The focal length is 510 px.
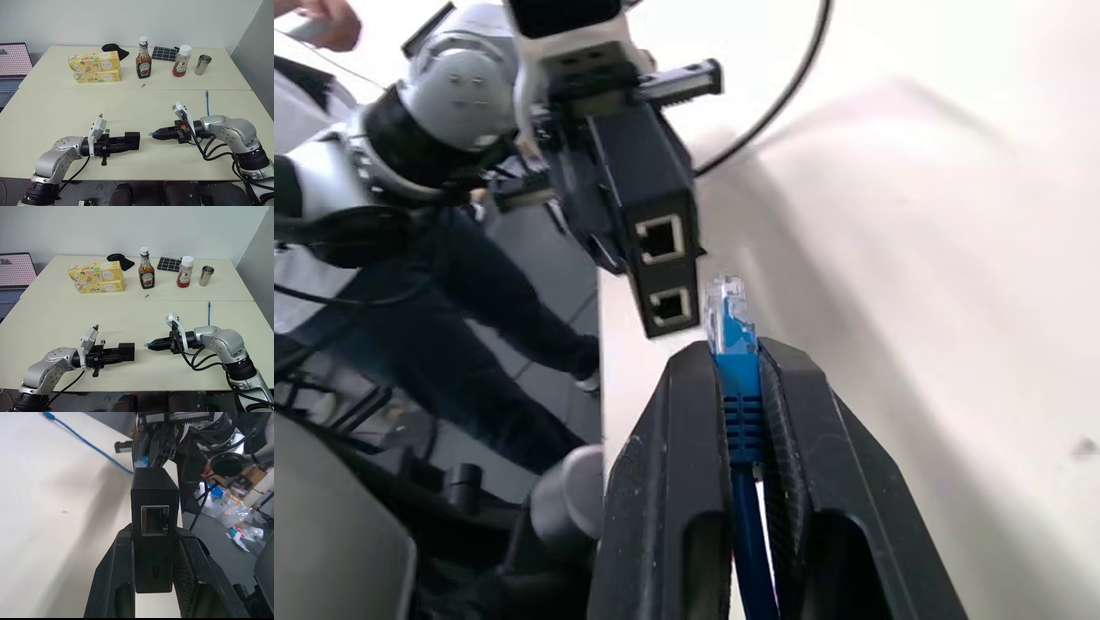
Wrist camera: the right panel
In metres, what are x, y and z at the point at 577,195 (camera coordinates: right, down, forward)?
(-0.029, -0.033, 0.148)

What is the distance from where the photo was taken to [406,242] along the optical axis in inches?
11.62

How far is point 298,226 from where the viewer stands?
262 mm

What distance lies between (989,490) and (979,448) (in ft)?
0.05

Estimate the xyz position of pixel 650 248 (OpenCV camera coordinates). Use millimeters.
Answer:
(-7, -16, 132)

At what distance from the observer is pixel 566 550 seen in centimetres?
39.5

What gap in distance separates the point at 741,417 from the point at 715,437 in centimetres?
1.7

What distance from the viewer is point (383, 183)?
273 millimetres

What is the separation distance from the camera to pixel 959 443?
17.9 cm

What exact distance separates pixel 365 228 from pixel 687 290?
0.22m

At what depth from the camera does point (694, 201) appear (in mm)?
125

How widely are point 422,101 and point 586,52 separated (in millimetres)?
111

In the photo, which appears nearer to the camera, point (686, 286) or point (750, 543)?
point (750, 543)

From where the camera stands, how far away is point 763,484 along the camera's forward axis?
0.08 m

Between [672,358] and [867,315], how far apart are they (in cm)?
16.6

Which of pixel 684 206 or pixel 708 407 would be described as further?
pixel 684 206

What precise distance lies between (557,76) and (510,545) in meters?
0.38

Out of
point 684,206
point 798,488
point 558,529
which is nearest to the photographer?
point 798,488

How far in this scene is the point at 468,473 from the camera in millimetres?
568

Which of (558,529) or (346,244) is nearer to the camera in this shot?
(346,244)

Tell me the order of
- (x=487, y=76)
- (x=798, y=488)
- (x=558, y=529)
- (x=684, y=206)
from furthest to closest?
1. (x=558, y=529)
2. (x=487, y=76)
3. (x=684, y=206)
4. (x=798, y=488)

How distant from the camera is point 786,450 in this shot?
6.6 centimetres

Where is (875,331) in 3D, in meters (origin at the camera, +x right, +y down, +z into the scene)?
(0.085, 0.010, 0.220)
